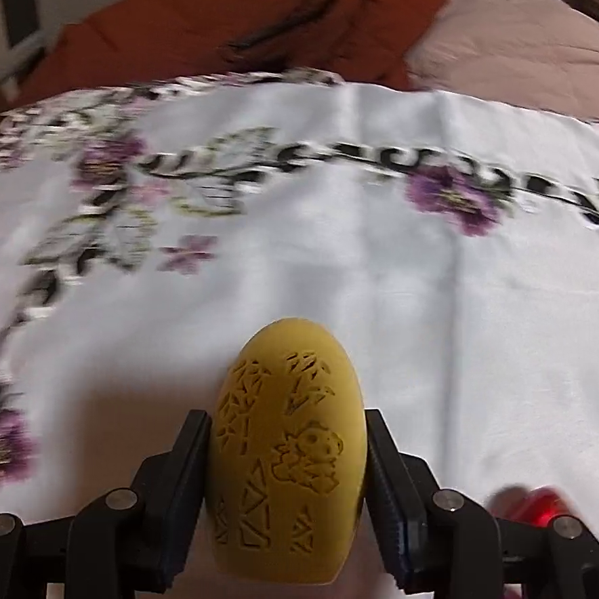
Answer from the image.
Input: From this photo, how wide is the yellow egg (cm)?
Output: 3.9 centimeters
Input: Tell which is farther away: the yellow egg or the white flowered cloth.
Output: the white flowered cloth
